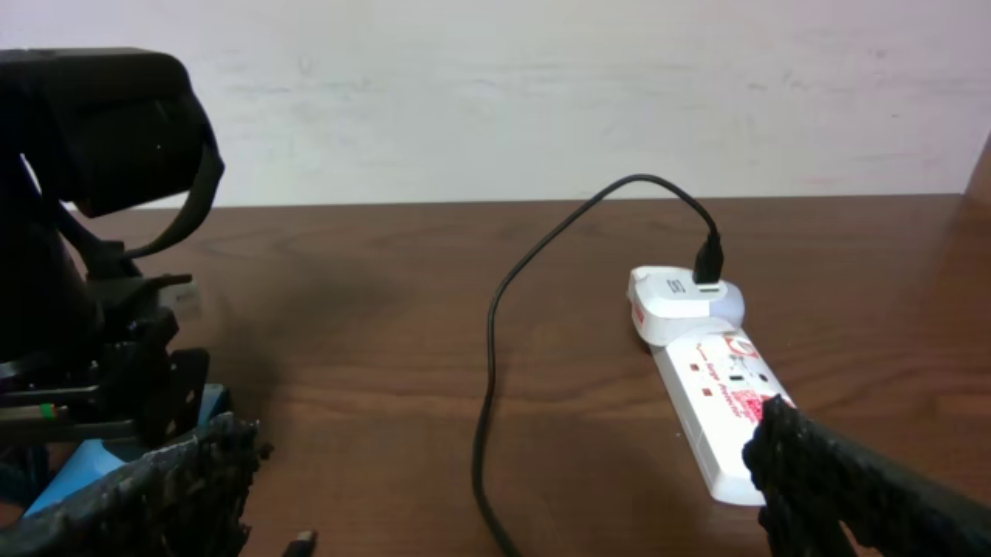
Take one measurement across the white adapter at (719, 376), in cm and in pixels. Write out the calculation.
Physical size: about 6.2 cm
Endpoints: (671, 398), (760, 358)
Size in the image = sqrt((760 - 671)^2 + (398 - 358)^2) = 98 px
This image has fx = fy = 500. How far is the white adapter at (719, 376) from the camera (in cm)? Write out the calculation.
Distance from the camera = focal length * physical size / size in the image = 500 * 6.2 / 98 = 31.6 cm
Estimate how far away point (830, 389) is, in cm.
32.7
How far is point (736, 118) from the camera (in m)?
0.56
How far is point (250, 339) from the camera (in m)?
0.40
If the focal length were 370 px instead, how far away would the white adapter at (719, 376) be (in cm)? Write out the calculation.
Distance from the camera = focal length * physical size / size in the image = 370 * 6.2 / 98 = 23.4 cm
